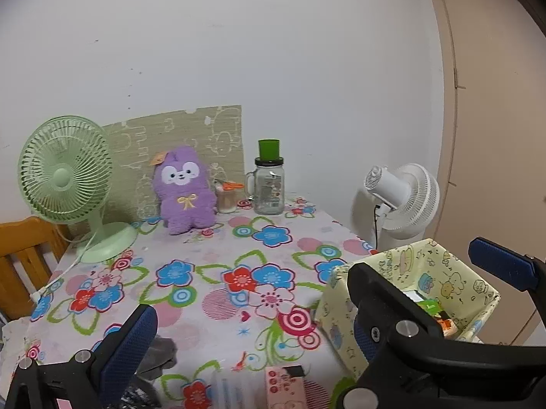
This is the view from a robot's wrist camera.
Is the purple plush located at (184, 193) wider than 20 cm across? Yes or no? no
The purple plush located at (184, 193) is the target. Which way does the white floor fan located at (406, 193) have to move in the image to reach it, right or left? left
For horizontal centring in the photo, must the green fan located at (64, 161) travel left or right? right
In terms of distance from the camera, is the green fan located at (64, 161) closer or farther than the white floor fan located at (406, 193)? closer
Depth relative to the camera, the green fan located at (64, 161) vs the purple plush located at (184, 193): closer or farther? closer
